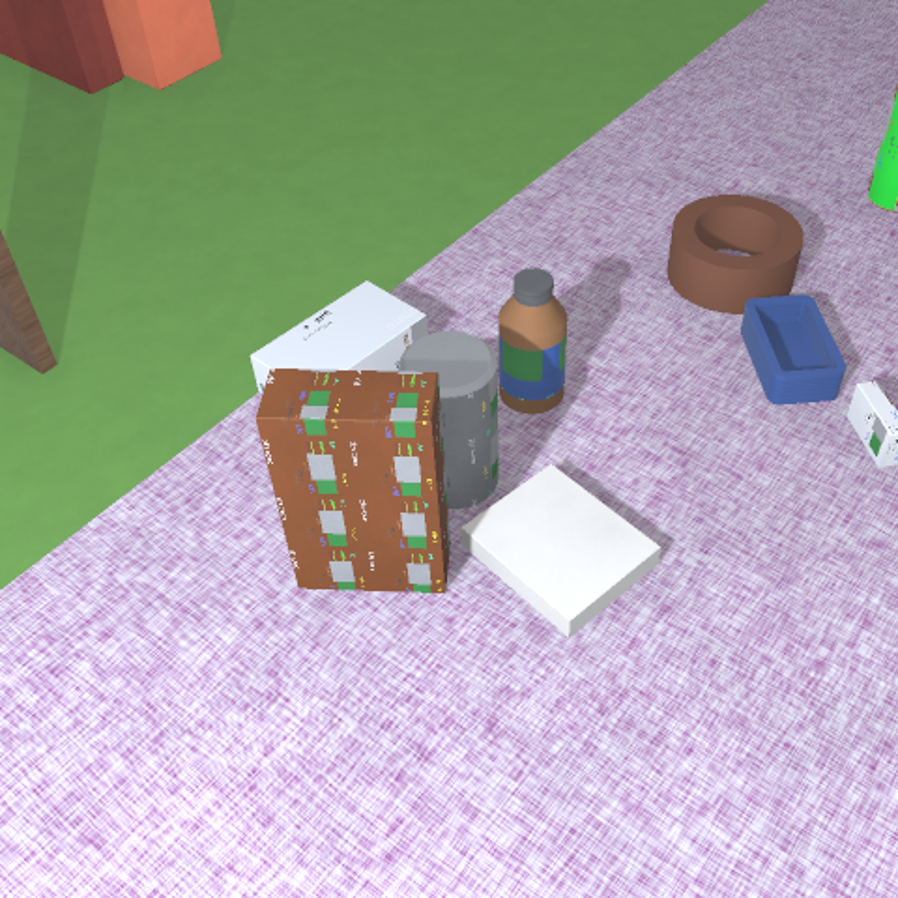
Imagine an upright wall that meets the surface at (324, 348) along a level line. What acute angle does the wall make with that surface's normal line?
0 deg.
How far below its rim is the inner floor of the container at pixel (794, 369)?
1 inch.
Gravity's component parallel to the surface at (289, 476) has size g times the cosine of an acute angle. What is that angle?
0 deg.
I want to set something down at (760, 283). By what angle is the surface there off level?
90 deg.
